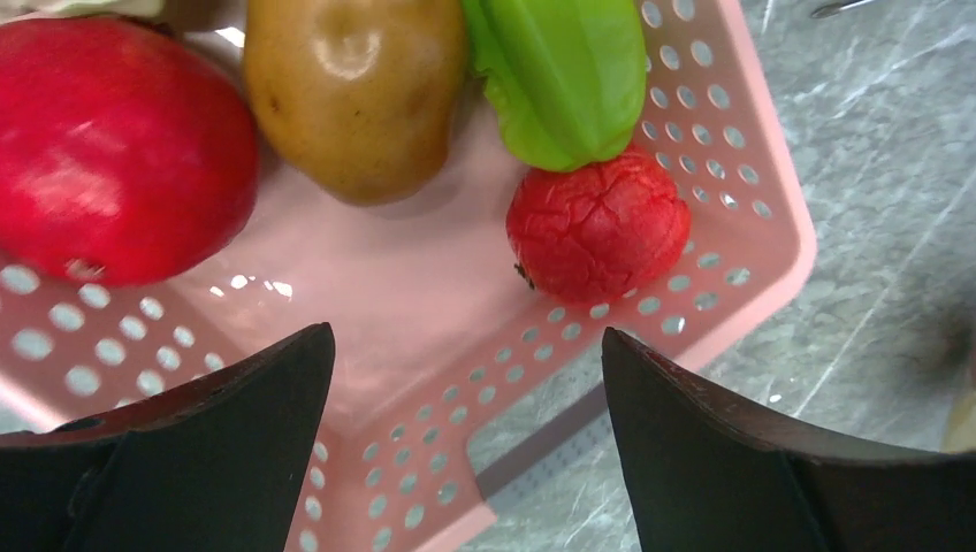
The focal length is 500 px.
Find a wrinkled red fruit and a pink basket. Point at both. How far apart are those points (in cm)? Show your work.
Wrinkled red fruit: pixel (599, 224), depth ≈ 16.9 cm
Pink basket: pixel (748, 208), depth ≈ 17.5 cm
Difference across the image ≈ 5.5 cm
Depth difference = 17.5 - 16.9 = 0.6 cm
Straight-line distance = √(difference across the image² + depth difference²) = √(5.5² + 0.6²) = 5.5 cm
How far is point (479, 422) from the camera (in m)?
0.20
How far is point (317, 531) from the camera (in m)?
0.18
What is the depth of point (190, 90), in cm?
13.3
